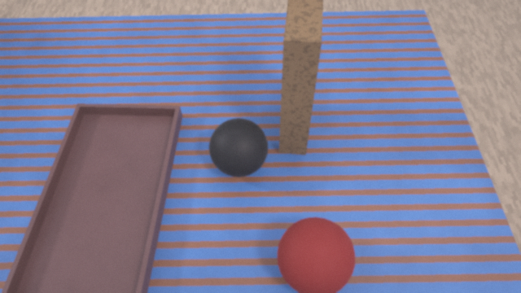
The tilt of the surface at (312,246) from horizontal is 12 deg.
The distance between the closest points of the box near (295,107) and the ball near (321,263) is 60 mm.
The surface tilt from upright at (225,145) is 54 deg.
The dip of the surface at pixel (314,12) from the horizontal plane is 0 deg.
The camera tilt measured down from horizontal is 55 deg.
